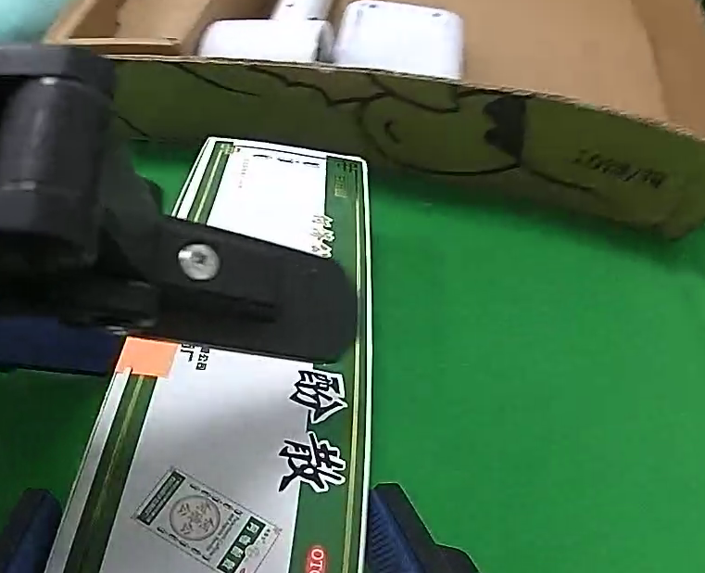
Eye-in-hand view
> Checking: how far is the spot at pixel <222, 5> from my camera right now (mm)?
Approx. 275 millimetres.
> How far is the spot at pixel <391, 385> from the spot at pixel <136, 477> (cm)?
Approx. 10 centimetres.
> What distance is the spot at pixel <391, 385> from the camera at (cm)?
Approx. 20 centimetres.
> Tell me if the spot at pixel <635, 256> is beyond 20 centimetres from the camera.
Yes.
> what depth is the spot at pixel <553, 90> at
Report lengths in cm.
Approx. 30 centimetres.
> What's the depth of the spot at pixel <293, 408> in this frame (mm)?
Approx. 145 millimetres.
